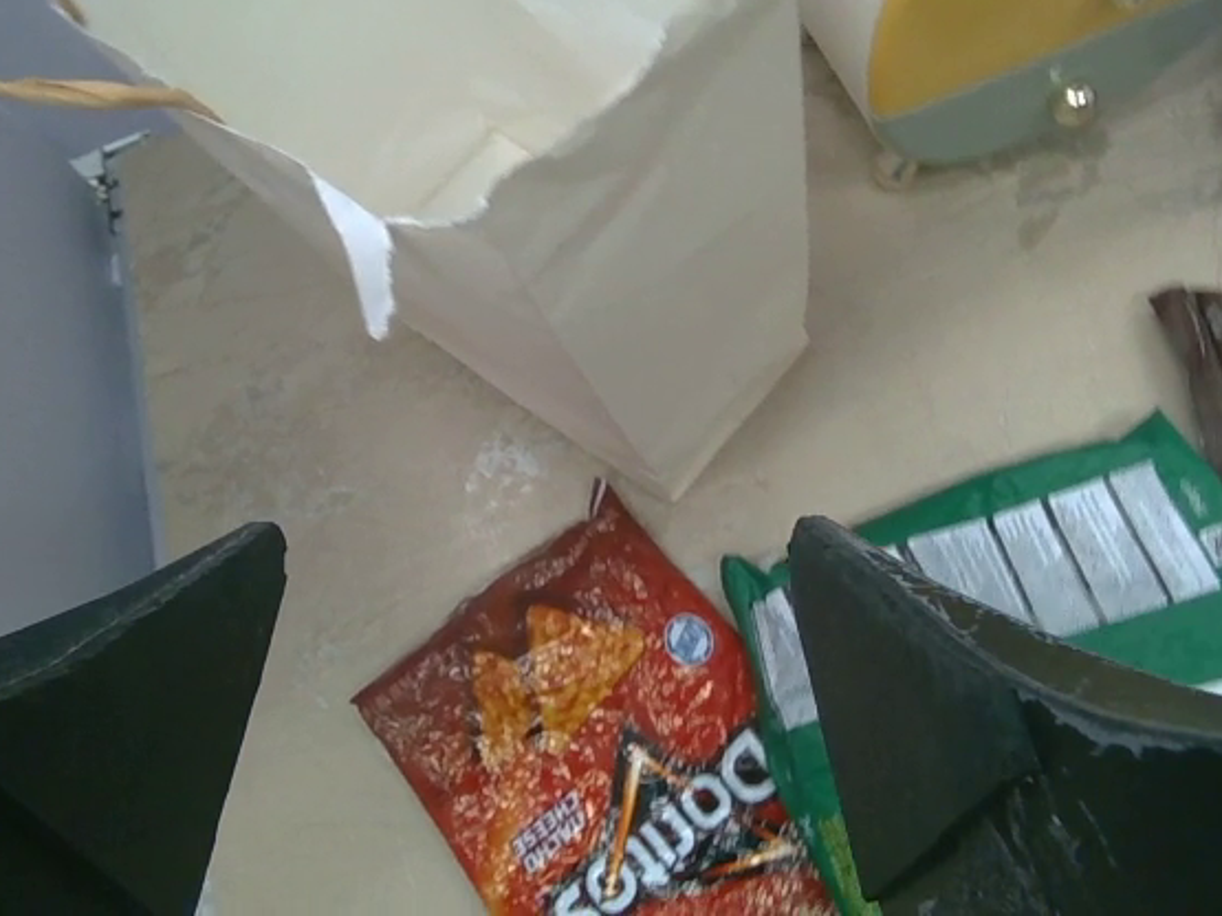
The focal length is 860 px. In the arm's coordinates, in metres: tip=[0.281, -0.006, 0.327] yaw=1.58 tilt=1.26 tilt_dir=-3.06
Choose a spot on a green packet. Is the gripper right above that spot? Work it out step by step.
Green packet: at (1121, 547)
Going straight down, the gripper lands at: (683, 693)
Offset right in the image ≈ 0.208 m
Offset up in the image ≈ 0.060 m
Image right, in the arm's axes = (cos(yaw), sin(yaw)) = (cos(1.58), sin(1.58)) = (-0.009, 1.000)
Image up, in the arm's axes = (-sin(yaw), cos(yaw)) = (-1.000, -0.009)
Move = offset right × image right + offset up × image up = 0.208 × (-0.009, 1.000) + 0.060 × (-1.000, -0.009) = (-0.062, 0.207) m
Target = tip + move = (0.281, -0.006) + (-0.062, 0.207) = (0.219, 0.201) m
Distance to move = √((-0.062)² + 0.207²) = 0.216 m
Lined up (within 0.02 m)? 0.216 ≥ 0.02, so no
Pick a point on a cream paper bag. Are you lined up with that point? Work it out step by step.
Cream paper bag: at (505, 78)
Going straight down, the gripper lands at: (683, 693)
Offset right in the image ≈ -0.082 m
Offset up in the image ≈ 0.341 m
Image right, in the arm's axes = (cos(yaw), sin(yaw)) = (cos(1.58), sin(1.58)) = (-0.009, 1.000)
Image up, in the arm's axes = (-sin(yaw), cos(yaw)) = (-1.000, -0.009)
Move = offset right × image right + offset up × image up = -0.082 × (-0.009, 1.000) + 0.341 × (-1.000, -0.009) = (-0.340, -0.085) m
Target = tip + move = (0.281, -0.006) + (-0.340, -0.085) = (-0.059, -0.091) m
Distance to move = √((-0.340)² + (-0.085)²) = 0.350 m
Lined up (within 0.02 m)? 0.350 ≥ 0.02, so no
